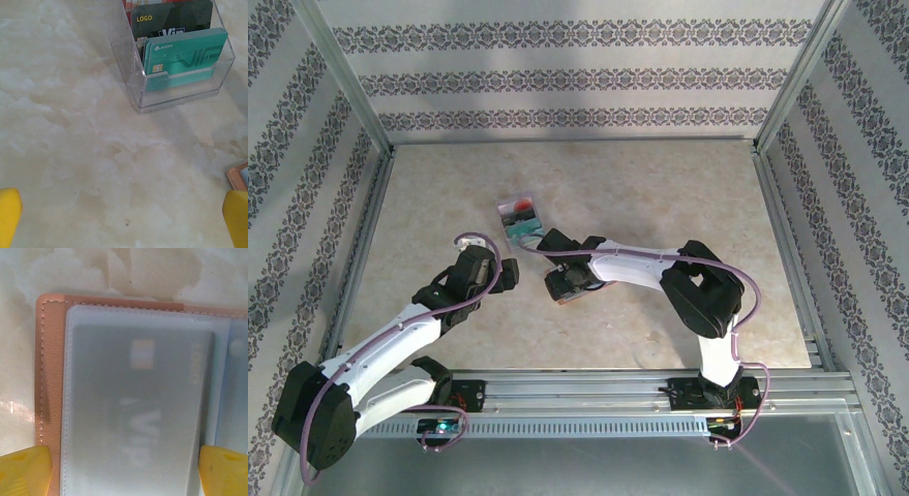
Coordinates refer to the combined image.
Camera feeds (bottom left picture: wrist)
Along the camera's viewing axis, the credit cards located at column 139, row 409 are 90 millimetres out.
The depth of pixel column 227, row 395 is 91 millimetres.
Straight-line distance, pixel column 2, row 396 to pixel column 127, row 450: 61 millimetres.
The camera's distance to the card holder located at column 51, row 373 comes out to 98 millimetres.
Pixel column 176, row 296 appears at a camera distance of 94 millimetres.
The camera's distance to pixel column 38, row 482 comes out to 81 millimetres.
